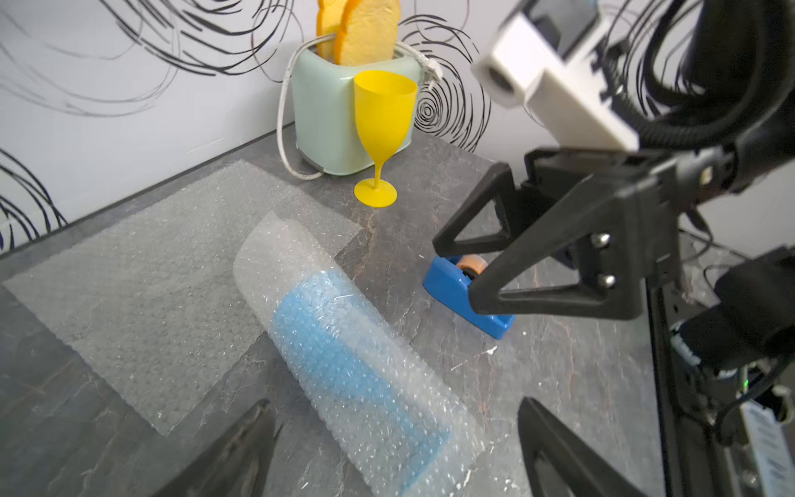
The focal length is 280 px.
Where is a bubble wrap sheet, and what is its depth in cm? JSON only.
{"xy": [410, 435], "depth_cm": 19.9}
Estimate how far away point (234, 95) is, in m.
0.490
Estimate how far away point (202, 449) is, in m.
0.231
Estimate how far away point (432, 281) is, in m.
0.354
